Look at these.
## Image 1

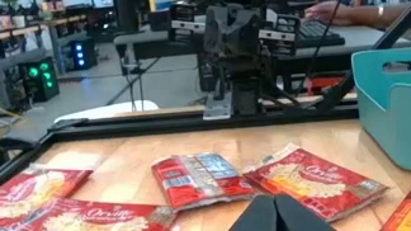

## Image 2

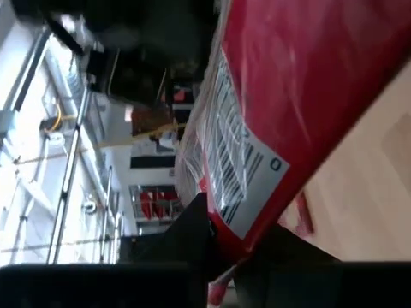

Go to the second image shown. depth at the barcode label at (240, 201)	7.0cm
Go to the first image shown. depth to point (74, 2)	508.7cm
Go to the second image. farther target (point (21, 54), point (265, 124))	point (21, 54)
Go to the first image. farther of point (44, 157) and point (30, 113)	point (30, 113)
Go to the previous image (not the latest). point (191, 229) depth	43.6cm
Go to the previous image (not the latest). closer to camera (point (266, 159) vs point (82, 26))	point (266, 159)
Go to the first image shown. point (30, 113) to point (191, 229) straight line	413.4cm
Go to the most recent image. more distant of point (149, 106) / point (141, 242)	point (141, 242)
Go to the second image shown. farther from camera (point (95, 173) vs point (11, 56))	point (95, 173)
